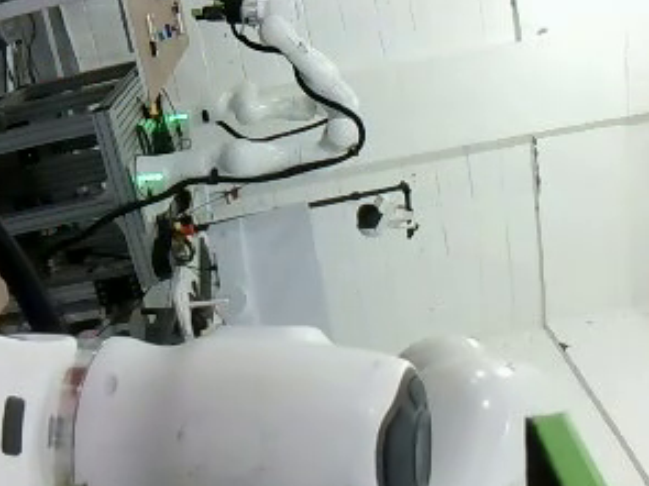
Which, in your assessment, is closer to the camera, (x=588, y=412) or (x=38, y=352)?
(x=38, y=352)

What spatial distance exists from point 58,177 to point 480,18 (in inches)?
97.35

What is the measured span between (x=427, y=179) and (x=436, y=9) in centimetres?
93.3

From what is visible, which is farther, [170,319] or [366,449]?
[170,319]

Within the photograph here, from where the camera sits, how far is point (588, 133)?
4.32 m

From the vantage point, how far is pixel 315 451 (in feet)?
0.90

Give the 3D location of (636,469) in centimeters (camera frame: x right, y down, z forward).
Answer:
(145.4, 104.7, 341.8)

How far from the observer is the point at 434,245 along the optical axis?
14.873 ft

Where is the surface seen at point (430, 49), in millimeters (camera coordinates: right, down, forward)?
(566, -1025, 4139)

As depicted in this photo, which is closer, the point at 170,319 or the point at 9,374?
the point at 9,374

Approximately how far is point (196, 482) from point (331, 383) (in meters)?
0.06

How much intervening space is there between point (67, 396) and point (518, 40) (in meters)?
4.15

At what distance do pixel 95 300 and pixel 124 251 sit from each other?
8.30 inches

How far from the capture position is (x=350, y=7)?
401.7cm

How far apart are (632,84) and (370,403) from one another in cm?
437.8

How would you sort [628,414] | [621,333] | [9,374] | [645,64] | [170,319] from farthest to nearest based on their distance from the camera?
[621,333]
[645,64]
[628,414]
[170,319]
[9,374]

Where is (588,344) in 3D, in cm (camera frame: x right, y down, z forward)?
(156.3, 59.7, 453.1)

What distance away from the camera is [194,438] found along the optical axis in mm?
275

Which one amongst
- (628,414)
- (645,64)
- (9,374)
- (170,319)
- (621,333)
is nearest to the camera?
(9,374)

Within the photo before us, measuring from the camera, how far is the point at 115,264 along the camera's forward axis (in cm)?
267.0

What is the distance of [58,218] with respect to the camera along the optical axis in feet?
8.16

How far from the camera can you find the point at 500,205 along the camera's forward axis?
175.51 inches

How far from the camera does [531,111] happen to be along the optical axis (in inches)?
168.55
